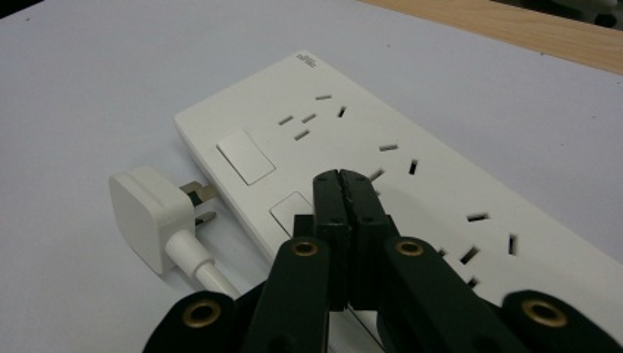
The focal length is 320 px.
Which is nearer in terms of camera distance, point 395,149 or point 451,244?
point 451,244

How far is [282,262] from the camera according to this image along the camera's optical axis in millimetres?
66

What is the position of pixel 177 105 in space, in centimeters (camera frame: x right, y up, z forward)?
(-8.5, 4.5, 20.3)

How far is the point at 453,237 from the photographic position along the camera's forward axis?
11.0cm

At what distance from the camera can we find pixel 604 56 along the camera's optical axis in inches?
9.07

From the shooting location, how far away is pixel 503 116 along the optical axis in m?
0.175

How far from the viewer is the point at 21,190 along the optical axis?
171 mm

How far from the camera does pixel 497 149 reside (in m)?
0.162

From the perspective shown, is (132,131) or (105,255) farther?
(132,131)

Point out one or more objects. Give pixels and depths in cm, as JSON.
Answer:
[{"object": "white power strip", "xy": [410, 183], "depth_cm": 12.4}]

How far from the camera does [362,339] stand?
8.1cm

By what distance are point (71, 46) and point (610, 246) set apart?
36.9 centimetres

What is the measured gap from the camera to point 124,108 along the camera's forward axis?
206 millimetres

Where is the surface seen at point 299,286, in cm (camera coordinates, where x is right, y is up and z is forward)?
(-0.2, -2.0, 5.9)

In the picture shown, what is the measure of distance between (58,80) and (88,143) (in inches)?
3.32

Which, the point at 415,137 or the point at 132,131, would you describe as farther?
the point at 132,131

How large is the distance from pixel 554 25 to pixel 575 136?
15.1 centimetres

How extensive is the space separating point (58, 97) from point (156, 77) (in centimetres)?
6.8
